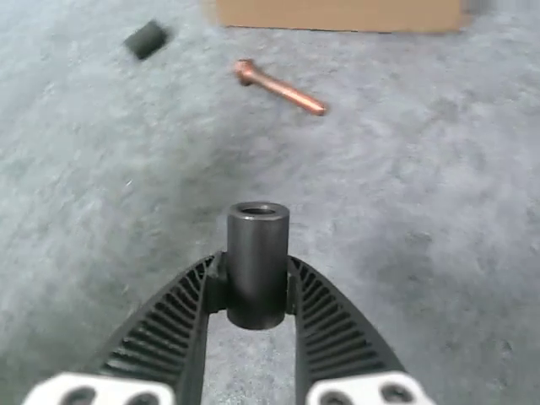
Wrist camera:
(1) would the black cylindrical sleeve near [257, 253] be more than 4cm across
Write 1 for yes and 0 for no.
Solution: 0
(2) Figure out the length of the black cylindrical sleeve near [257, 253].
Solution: About 4.2cm.
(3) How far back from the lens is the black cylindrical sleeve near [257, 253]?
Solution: About 11.9cm.
